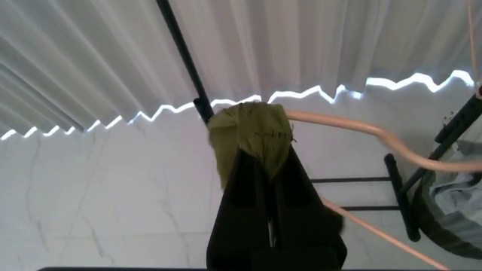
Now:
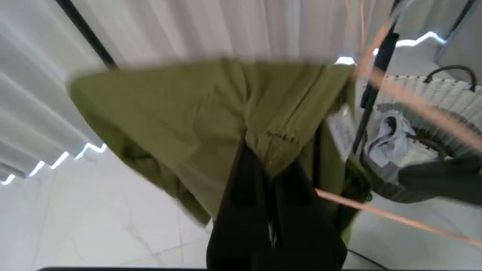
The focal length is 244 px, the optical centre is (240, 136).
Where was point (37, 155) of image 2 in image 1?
[96, 114]
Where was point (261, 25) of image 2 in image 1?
[337, 27]
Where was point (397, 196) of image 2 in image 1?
[452, 246]
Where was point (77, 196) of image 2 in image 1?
[123, 159]
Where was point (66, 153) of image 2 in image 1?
[120, 117]
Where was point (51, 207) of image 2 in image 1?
[100, 164]
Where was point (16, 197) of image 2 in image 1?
[74, 148]
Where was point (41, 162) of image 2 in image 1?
[98, 121]
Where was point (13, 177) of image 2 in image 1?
[73, 129]
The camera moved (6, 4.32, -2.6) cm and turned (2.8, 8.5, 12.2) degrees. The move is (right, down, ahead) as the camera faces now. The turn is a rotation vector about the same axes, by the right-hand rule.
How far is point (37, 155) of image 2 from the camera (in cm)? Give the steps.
Same point in image 1: (96, 114)
Lens distortion: small
With the camera's turn undone = (96, 114) rotated by (-2.8, -8.5, -12.2) degrees = (42, 163)
Disparity in y = 163 - 155 = 8 px, too small to triangulate
Depth by eye: about 150.8 cm
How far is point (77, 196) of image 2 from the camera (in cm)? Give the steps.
Same point in image 1: (123, 159)
Lens distortion: small
With the camera's turn undone = (123, 159) rotated by (-2.8, -8.5, -12.2) degrees = (84, 204)
Disparity in y = 204 - 196 = 8 px, too small to triangulate
Depth by eye: about 142.2 cm
